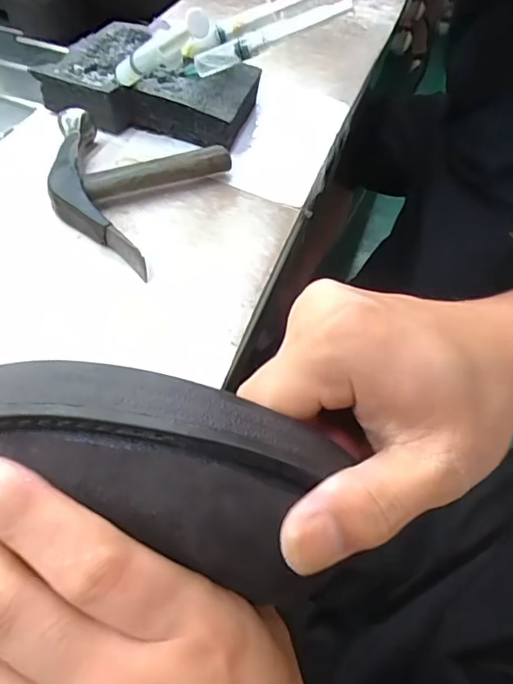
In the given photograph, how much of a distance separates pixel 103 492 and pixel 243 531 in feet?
0.14

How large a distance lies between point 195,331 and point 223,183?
0.15m

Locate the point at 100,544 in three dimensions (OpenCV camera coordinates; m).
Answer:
(-0.043, 0.056, 0.133)

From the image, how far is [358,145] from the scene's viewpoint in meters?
0.92

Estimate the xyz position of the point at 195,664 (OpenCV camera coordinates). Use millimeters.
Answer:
(-17, 91, 136)

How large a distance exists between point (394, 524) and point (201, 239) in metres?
0.25

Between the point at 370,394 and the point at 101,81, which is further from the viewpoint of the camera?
the point at 101,81

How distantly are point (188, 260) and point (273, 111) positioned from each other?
1.029 feet

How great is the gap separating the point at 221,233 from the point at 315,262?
95.9cm

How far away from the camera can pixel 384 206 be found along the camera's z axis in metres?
1.50

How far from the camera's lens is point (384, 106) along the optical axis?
85.7 centimetres

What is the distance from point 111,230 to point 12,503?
0.22 metres

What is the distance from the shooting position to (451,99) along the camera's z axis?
0.84 meters

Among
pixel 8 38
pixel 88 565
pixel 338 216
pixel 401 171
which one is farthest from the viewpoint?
pixel 338 216

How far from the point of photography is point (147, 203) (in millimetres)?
359

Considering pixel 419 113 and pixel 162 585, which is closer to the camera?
pixel 162 585

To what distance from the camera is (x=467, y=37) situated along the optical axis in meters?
0.63

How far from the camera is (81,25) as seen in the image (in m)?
0.63

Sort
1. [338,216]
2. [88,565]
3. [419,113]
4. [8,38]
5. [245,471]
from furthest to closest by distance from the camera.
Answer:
1. [338,216]
2. [419,113]
3. [8,38]
4. [245,471]
5. [88,565]

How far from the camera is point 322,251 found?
1.25 metres

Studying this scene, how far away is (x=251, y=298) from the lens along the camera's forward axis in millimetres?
314

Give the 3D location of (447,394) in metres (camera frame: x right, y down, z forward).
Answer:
(0.063, 0.017, 0.160)

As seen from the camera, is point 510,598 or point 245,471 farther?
point 510,598
